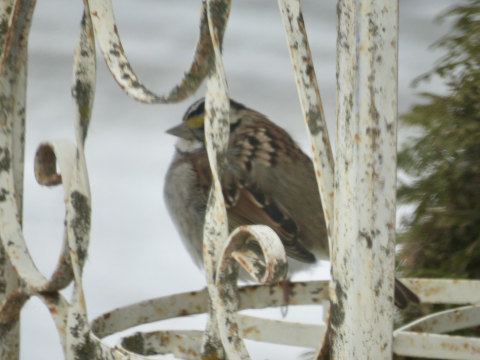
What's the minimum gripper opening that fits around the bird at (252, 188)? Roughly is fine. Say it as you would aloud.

eighty millimetres

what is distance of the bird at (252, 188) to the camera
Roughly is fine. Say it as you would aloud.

five hundred seven millimetres

